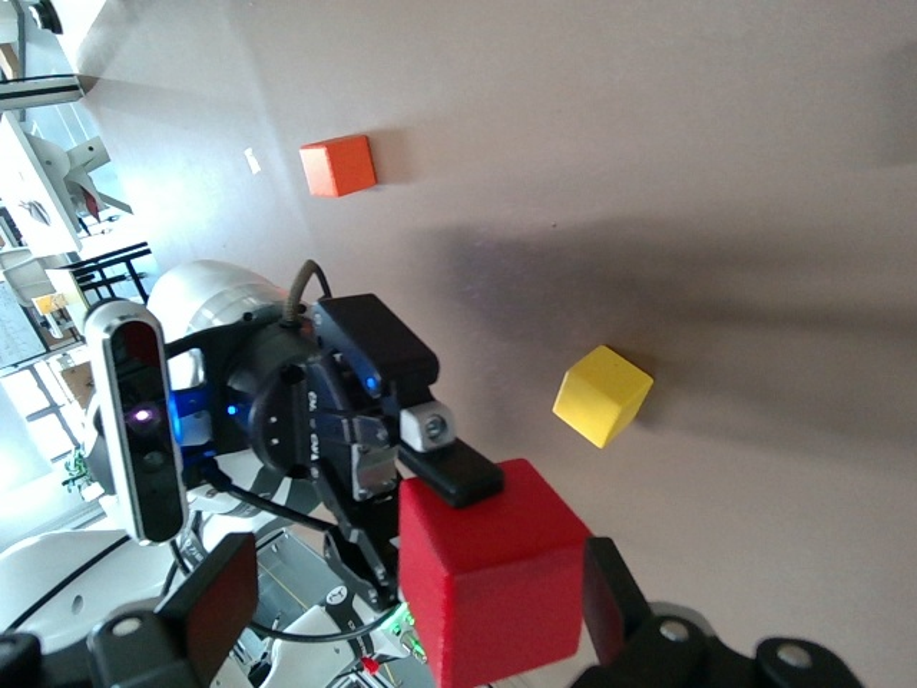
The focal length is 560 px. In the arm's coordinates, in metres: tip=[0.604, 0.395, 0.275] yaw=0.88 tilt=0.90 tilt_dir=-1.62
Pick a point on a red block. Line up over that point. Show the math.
Red block: at (492, 569)
Where the gripper would land: (439, 536)
Error right in the image: about 0.017 m
Error up in the image: about -0.004 m
Image right, in the arm's axes = (cos(yaw), sin(yaw)) = (cos(0.88), sin(0.88)) = (0.637, 0.771)
Image up, in the arm's axes = (-sin(yaw), cos(yaw)) = (-0.771, 0.637)
Move = error right * image right + error up * image up = 0.017 * (0.637, 0.771) + (-0.004) * (-0.771, 0.637) = (0.014, 0.011) m
Target = tip + move = (0.604, 0.395) + (0.014, 0.011) = (0.618, 0.406) m
Distance to move = sqrt(0.014^2 + 0.011^2) = 0.018 m
Already lined up (within 0.02 m)? 0.018 < 0.02, so yes
